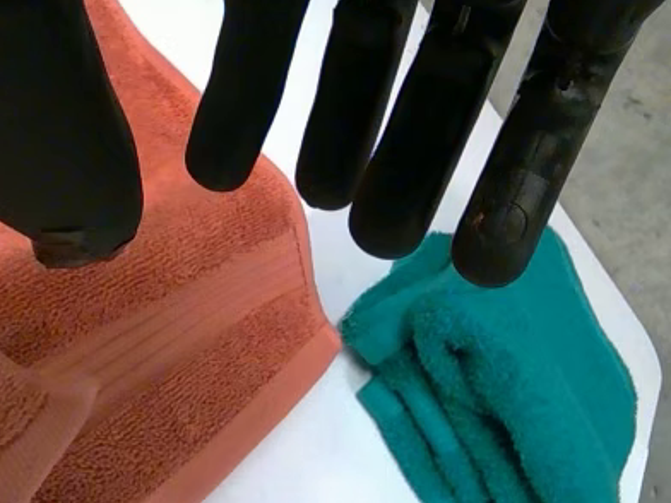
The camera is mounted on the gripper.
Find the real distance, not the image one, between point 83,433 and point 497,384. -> 175 mm
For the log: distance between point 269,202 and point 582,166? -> 473 mm
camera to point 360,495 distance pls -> 305 mm
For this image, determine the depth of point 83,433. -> 222 mm
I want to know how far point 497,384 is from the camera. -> 300 mm
